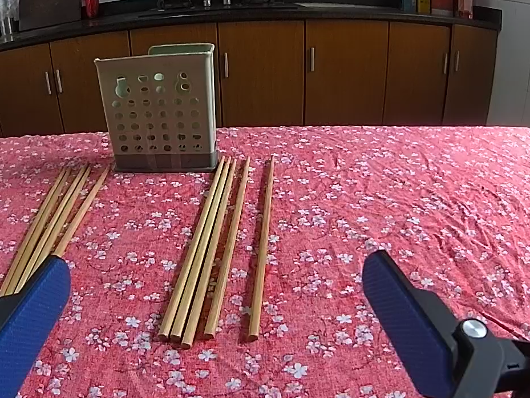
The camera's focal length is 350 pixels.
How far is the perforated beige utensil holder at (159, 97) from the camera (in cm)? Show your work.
Real size ~ 12.5 cm
Edges: (105, 110), (214, 106)
Apparent size = sqrt((214 - 105)**2 + (110 - 106)**2) = 109 px
Distance from the camera = focal length * real size / apparent size = 350 * 12.5 / 109 = 40.1 cm
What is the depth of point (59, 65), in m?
1.410
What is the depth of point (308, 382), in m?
0.169
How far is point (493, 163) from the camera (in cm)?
39.0
